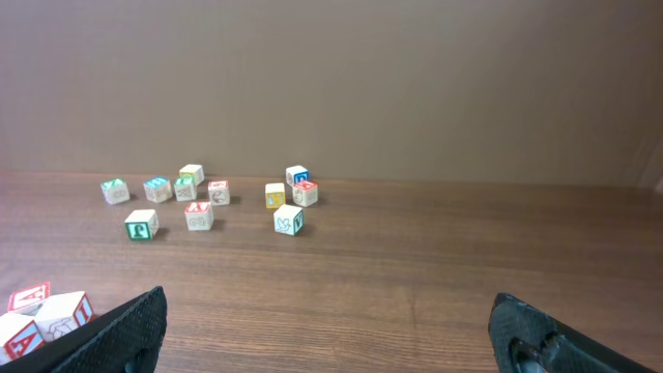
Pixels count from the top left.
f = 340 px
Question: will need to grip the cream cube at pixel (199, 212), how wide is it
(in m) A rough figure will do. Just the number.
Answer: 0.04

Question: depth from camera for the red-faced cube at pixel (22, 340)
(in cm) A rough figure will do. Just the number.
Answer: 28

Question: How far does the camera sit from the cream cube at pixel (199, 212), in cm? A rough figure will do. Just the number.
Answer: 47

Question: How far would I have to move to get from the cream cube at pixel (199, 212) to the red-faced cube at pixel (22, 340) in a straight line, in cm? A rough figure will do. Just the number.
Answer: 22

